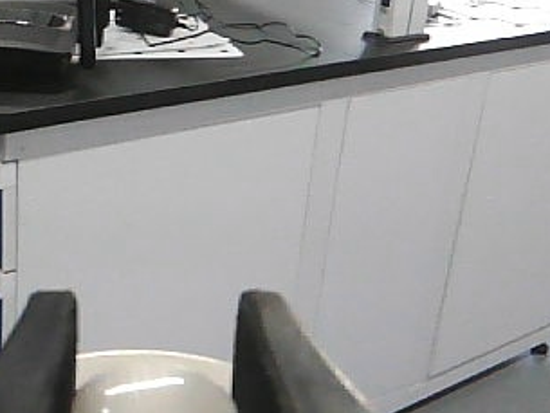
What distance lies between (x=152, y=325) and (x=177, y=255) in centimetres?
11.4

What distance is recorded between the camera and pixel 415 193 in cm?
160.4

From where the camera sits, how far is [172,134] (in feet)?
3.93

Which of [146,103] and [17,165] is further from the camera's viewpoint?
[146,103]

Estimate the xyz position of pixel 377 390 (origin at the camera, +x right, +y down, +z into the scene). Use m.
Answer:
(0.191, 0.349, 1.773)

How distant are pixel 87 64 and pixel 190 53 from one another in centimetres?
17.9

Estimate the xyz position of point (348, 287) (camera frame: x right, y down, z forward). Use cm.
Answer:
(12.6, 13.9, 158.7)

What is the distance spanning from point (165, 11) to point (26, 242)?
0.46m

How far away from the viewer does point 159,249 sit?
4.160 feet

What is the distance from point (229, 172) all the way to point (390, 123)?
0.33m

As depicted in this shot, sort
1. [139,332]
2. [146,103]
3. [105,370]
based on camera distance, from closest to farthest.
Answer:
[105,370] → [146,103] → [139,332]

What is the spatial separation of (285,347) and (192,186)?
1.16 m

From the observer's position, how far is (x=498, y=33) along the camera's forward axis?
1.60m

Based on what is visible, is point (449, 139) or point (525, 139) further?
point (525, 139)

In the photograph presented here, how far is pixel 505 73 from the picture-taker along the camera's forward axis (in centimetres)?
163.2

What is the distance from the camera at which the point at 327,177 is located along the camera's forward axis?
1438mm

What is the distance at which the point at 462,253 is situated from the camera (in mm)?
1779

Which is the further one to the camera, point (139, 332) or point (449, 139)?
point (449, 139)

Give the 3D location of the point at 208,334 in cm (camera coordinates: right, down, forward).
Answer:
(-10.4, 19.9, 139.7)

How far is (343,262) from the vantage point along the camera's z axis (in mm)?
1549

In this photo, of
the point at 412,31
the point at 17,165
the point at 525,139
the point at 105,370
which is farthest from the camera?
the point at 525,139

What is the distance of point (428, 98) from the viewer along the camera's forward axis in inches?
59.77

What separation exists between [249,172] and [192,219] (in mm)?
114
